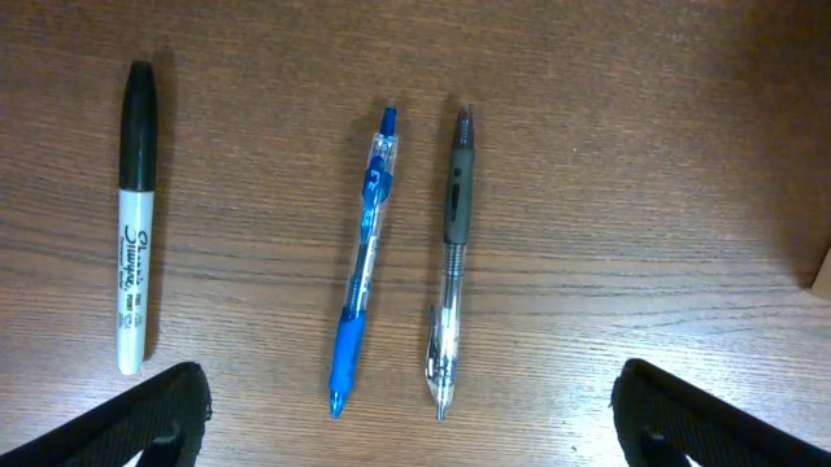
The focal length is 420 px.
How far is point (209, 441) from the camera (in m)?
0.21
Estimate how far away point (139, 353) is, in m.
0.19
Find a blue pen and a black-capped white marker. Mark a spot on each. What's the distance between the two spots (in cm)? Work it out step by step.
Blue pen: pixel (384, 140), depth: about 17.1 cm
Black-capped white marker: pixel (139, 114), depth: about 16.4 cm
Offset in the image plane: about 9.7 cm
Depth offset = 17.1 - 16.4 = 0.7 cm
Total distance = sqrt(offset in the image plane^2 + depth offset^2) = sqrt(9.7^2 + 0.7^2) = 9.7 cm
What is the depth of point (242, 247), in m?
0.19
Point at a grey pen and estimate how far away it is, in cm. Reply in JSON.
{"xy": [443, 344], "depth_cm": 19.2}
